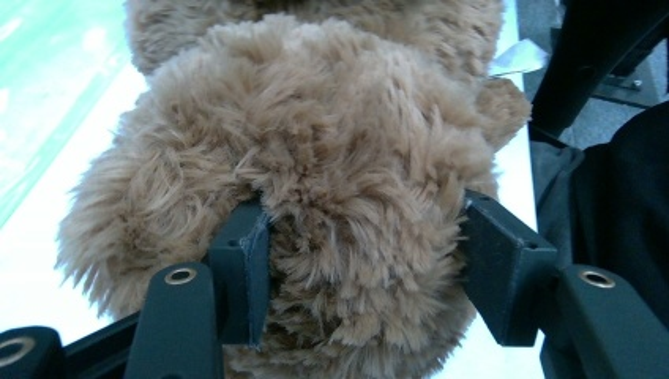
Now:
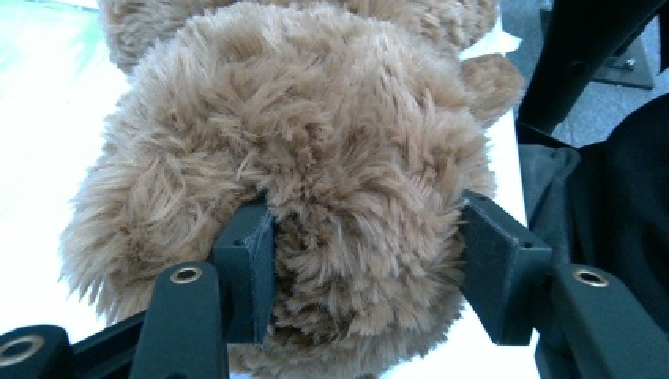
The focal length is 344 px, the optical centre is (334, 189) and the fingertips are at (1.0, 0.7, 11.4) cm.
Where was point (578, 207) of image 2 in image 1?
[581, 198]
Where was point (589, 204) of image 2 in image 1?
[592, 195]
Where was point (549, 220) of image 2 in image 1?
[554, 209]
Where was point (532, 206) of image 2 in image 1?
[539, 194]
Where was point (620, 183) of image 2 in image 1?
[623, 175]
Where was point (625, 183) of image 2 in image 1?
[629, 173]
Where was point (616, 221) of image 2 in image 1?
[617, 209]
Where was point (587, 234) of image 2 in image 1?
[590, 222]
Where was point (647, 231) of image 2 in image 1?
[647, 216]
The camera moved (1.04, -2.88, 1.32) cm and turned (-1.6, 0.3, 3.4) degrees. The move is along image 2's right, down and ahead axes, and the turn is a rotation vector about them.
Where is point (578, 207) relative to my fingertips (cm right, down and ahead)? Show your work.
Same point in image 1: (581, 198)
Lens distortion: small
Without the rotation = (581, 198) rotated by (1.6, -0.3, -3.4) degrees = (578, 174)
Parallax in y = 174 - 207 = -33 px
Pixels from centre = 174 - 189 = -15 px
Depth = (focal length * move down - pixels from centre * move ahead) / parallax = (344 * (-2.88) - (-15) * 1.32) / (-33) = (-990.72 - (-19.8)) / (-33) = -970.92 / (-33) = 29.4 cm
Right of the camera: about 21.1 cm
Down from the camera: about 1.6 cm
From the fingertips = (right, down, depth) - fingertips = (21.1, 1.6, 29.4) - (1.0, 0.7, 11.4) = (20.1, 0.9, 18.0) cm
Is that point where the fingertips would close? no
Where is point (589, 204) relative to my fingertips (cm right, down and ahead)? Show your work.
Same point in image 1: (592, 195)
Lens distortion: small
Without the rotation = (592, 195) rotated by (1.6, -0.3, -3.4) degrees = (589, 170)
Parallax in y = 170 - 204 = -34 px
Pixels from centre = 170 - 189 = -19 px
Depth = (focal length * move down - pixels from centre * move ahead) / parallax = (344 * (-2.88) - (-19) * 1.32) / (-34) = (-990.72 - (-25.08)) / (-34) = -965.64 / (-34) = 28.4 cm
Right of the camera: about 21.3 cm
Down from the camera: about 1.2 cm
From the fingertips = (right, down, depth) - fingertips = (21.3, 1.2, 28.4) - (1.0, 0.7, 11.4) = (20.3, 0.5, 17.0) cm
Is that point where the fingertips would close? no
